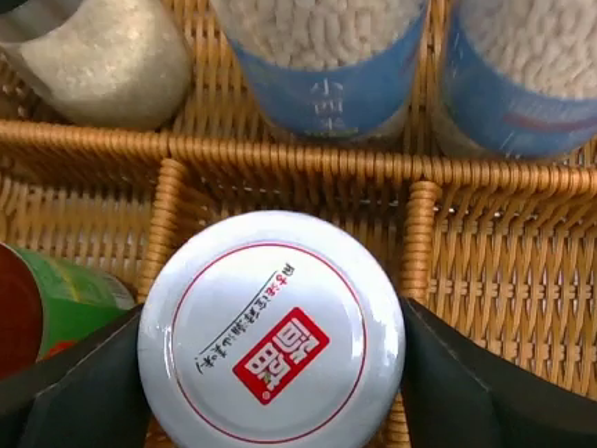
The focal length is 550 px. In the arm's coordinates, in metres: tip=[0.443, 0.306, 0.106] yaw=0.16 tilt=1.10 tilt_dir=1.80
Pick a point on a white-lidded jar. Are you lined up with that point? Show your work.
White-lidded jar: pixel (271, 376)
Spot straight below the gripper: (277, 313)
Offset right in the image ≈ 0.005 m
Offset up in the image ≈ -0.017 m
Image right, in the arm's axes = (cos(yaw), sin(yaw)) = (cos(0.16), sin(0.16)) = (0.987, 0.159)
Image up, in the arm's axes = (-sin(yaw), cos(yaw)) = (-0.159, 0.987)
Move = offset right · image right + offset up · image up = 0.005 · (0.987, 0.159) + (-0.017) · (-0.159, 0.987) = (0.008, -0.016) m
New position = tip + move = (0.443, 0.306) + (0.008, -0.016) = (0.451, 0.290) m
Length of the move = √(0.008² + (-0.016)²) = 0.018 m
Lined up (within 0.02 m)? 0.018 < 0.02, so yes
